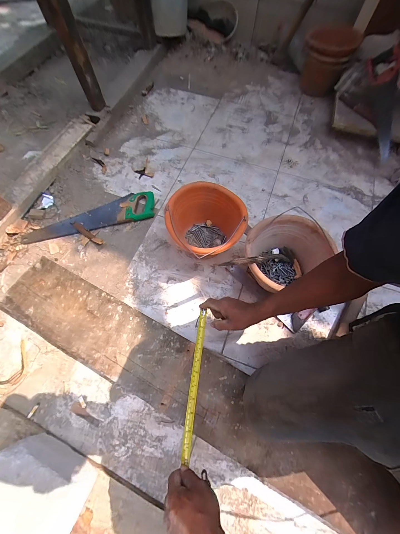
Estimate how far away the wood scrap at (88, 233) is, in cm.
80.9
